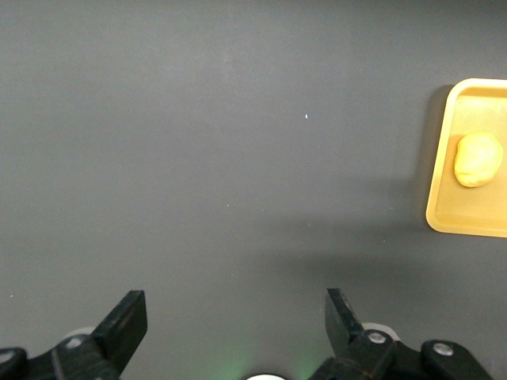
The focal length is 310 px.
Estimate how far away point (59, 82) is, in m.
0.569
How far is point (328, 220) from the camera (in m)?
0.587
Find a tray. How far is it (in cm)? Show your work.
Pixel: (458, 209)
Opposite edges: (466, 80), (466, 233)
Apparent span = 233 − 80 = 153 px
Physical span ≈ 26.3 cm
Distance from the camera = focal length × physical span / apparent span = 310 × 26.3 / 153 = 53.3 cm
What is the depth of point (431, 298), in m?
0.602
